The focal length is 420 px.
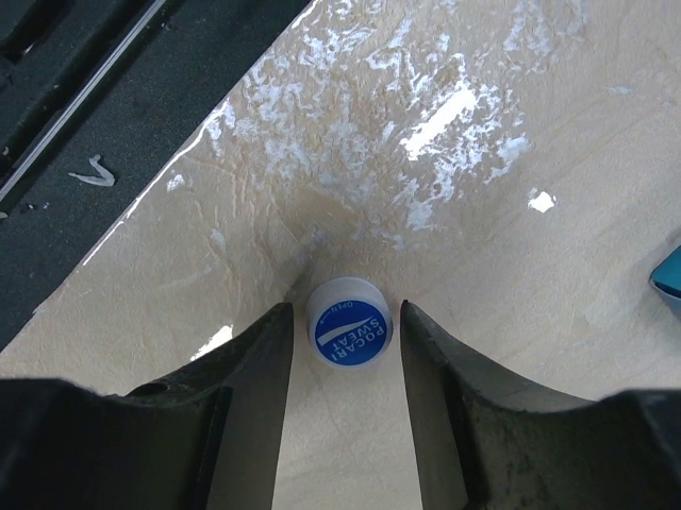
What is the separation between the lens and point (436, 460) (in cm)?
8.3

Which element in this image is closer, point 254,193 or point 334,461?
point 254,193

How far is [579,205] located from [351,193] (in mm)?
85

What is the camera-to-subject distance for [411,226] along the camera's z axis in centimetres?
14.8

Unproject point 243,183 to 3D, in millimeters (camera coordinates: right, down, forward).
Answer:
(-35, -26, 137)

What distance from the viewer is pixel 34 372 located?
0.486 feet

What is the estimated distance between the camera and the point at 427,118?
0.452 ft

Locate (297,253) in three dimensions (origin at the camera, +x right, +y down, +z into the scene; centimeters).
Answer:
(-1.8, -0.3, 14.6)

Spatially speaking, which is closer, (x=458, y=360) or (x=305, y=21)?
(x=458, y=360)

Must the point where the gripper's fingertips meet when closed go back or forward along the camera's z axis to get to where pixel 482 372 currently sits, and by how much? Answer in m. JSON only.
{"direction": "back", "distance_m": 0.063}

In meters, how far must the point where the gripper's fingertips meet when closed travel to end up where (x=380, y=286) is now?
0.016

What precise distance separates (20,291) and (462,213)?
0.166m

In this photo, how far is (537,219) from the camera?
0.503ft

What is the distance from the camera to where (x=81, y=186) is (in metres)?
0.145

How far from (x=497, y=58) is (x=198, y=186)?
106 millimetres

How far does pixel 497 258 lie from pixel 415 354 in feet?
0.212

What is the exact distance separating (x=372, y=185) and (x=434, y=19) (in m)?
0.055

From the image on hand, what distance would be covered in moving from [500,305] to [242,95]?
119 millimetres

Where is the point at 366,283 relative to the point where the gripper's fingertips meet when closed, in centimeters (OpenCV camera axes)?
(0.8, -1.0, 0.0)

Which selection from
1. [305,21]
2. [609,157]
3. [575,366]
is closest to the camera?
[305,21]

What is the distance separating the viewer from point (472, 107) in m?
0.139

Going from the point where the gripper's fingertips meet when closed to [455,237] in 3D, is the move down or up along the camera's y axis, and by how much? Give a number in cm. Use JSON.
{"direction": "up", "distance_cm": 2.7}

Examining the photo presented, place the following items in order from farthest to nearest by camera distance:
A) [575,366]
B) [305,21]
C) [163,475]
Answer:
[575,366] → [305,21] → [163,475]

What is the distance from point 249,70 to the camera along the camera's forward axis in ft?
0.416

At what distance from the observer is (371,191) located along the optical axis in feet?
0.468

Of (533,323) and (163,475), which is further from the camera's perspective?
(533,323)

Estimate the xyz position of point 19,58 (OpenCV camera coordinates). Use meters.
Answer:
(-0.092, -0.057, 0.116)
